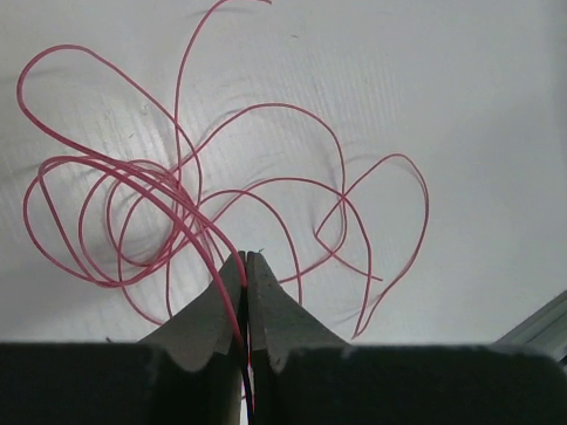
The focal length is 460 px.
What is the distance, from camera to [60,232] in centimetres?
17.7

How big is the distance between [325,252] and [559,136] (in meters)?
0.215

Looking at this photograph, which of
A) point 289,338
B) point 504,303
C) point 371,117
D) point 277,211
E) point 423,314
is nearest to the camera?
point 289,338

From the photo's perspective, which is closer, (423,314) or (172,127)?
(172,127)

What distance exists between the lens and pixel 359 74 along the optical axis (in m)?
0.246

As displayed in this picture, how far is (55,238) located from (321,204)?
0.128 meters

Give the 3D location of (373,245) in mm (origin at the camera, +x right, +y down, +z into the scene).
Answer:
(48, 19, 256)

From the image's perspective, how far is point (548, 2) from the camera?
1.071 feet

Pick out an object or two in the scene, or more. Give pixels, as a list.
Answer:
- red wire (176, 186)

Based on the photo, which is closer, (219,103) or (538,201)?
(219,103)

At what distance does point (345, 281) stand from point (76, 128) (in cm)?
15.4

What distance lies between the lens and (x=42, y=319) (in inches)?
6.92

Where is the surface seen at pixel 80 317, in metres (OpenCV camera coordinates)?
(-0.086, 0.045, 0.183)

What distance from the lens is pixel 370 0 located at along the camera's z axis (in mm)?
248

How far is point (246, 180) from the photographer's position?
0.217 metres

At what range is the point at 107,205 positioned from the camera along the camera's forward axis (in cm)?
18.6

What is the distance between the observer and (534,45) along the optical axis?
0.320 metres

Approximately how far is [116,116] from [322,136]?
103 millimetres
